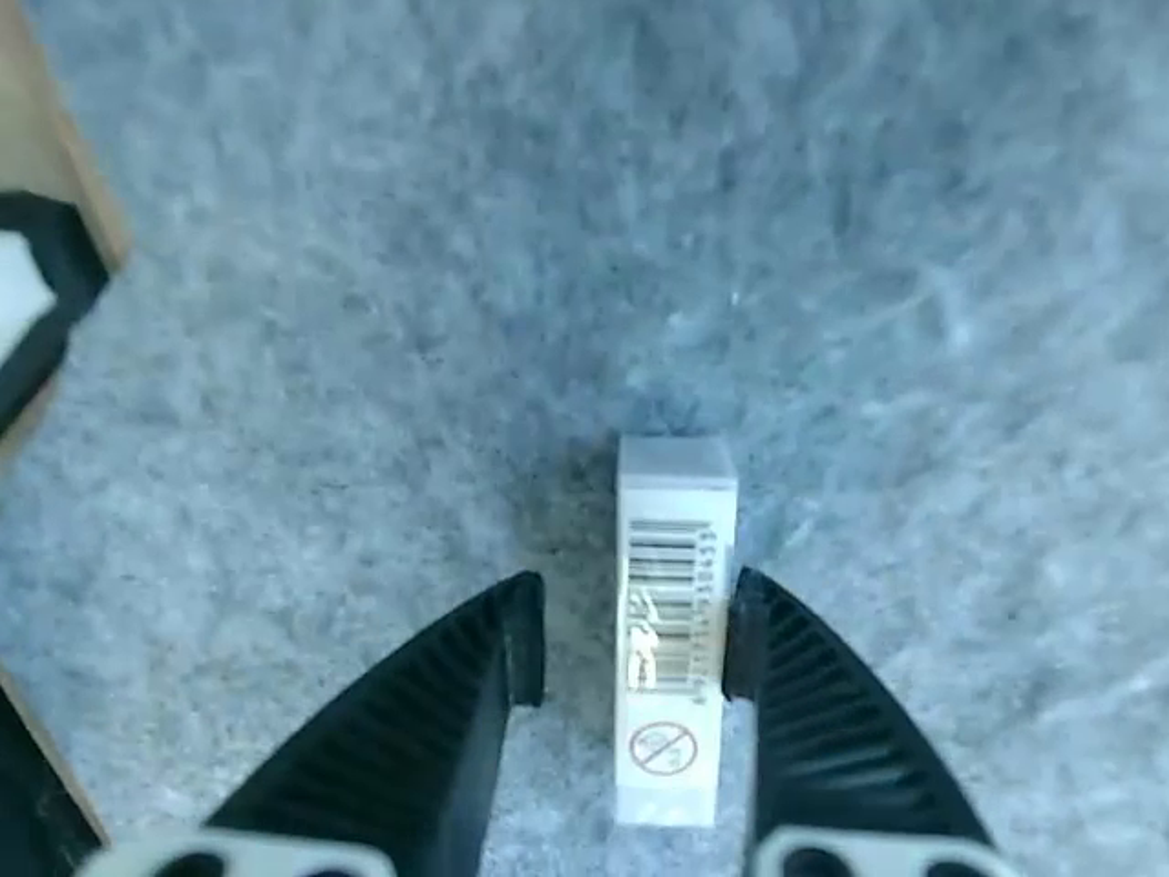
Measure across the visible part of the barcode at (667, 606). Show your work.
True span ≈ 1.2 cm
Edge pixels: (627, 605), (706, 607)
Span in pixels = √((706 − 627)² + (607 − 605)²) = 79 px
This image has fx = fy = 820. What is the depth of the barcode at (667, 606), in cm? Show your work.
Distance from the camera = focal length × true span ÷ span in pixels = 820 × 1.2 ÷ 79 = 12.5 cm
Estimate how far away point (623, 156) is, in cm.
11.2
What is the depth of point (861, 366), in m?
0.123
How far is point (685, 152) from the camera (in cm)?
11.2
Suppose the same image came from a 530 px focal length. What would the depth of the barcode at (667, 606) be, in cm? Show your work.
Distance from the camera = focal length × true span ÷ span in pixels = 530 × 1.2 ÷ 79 = 8.1 cm
